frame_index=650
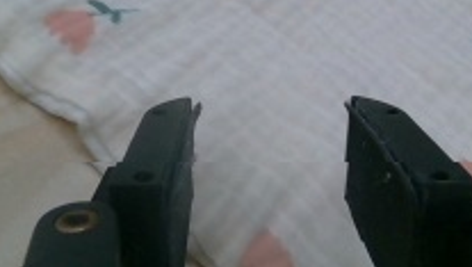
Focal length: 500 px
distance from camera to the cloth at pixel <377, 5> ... 19.2 cm
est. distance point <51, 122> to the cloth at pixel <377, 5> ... 12.9 cm
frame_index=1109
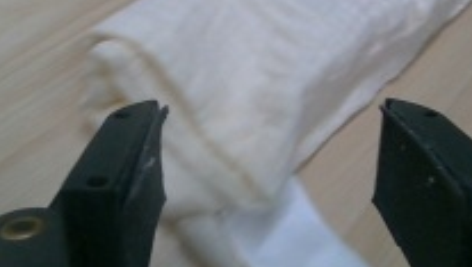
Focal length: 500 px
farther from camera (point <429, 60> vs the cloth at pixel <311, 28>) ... point <429, 60>
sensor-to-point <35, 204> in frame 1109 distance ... 14.1 cm
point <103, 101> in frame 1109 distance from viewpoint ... 15.9 cm
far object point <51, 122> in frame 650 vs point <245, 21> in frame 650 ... point <245, 21> in frame 650
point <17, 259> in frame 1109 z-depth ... 6.5 cm
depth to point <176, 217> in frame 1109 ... 14.6 cm
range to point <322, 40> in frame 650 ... 17.6 cm
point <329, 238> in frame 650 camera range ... 13.9 cm
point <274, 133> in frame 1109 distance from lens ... 15.0 cm
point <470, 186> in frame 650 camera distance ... 7.2 cm
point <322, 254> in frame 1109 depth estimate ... 15.1 cm
